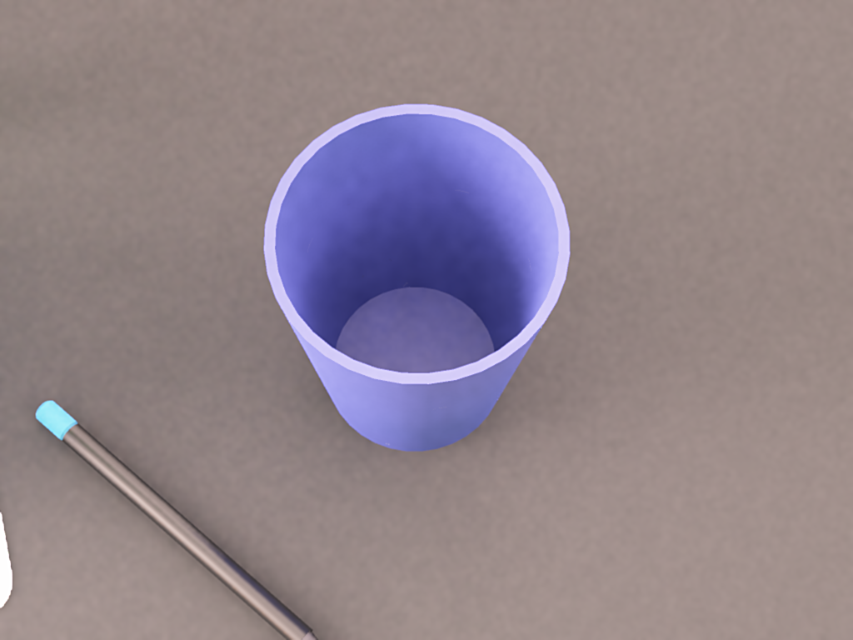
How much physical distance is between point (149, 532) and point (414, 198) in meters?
0.14

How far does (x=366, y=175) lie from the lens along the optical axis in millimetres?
517

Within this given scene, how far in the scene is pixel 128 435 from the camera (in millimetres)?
567

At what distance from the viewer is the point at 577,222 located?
59.6 cm

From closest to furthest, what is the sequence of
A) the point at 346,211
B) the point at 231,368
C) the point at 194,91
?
the point at 346,211 → the point at 231,368 → the point at 194,91

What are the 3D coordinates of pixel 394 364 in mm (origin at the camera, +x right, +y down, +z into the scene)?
(-11, 15, 572)

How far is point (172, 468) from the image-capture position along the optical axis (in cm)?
56.3

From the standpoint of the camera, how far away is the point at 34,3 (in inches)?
24.60

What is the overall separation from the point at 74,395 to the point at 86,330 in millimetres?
23

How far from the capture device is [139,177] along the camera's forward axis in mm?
600

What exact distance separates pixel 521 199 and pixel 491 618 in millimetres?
135

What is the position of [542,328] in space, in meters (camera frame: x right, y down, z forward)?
(0.039, 0.003, 0.582)

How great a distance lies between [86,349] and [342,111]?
122 mm

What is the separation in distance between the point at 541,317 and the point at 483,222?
0.07m

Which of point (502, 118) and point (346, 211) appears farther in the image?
point (502, 118)

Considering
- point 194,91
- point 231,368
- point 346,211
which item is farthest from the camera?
point 194,91

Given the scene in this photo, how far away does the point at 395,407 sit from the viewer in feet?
1.64

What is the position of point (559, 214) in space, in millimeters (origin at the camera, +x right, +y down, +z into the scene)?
(37, -29, 484)

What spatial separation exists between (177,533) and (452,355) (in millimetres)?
106

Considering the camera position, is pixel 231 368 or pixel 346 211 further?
pixel 231 368

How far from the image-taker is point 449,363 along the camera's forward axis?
1.879 feet

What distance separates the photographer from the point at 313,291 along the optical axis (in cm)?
53.4
